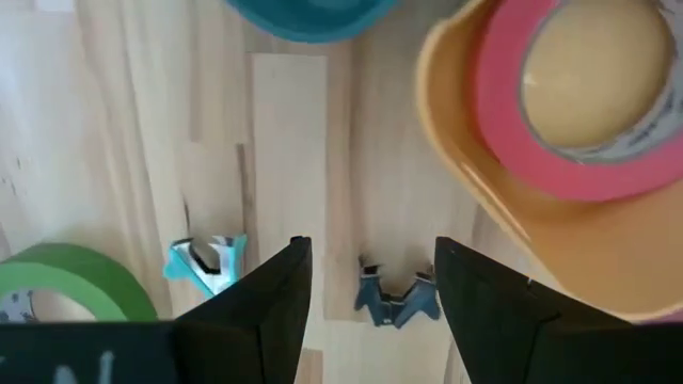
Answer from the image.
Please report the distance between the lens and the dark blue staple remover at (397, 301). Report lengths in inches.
8.7
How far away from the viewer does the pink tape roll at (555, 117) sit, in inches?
7.3
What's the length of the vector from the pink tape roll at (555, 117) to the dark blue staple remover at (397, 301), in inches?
5.5
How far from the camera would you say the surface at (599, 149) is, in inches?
7.0
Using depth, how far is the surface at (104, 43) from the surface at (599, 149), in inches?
10.8
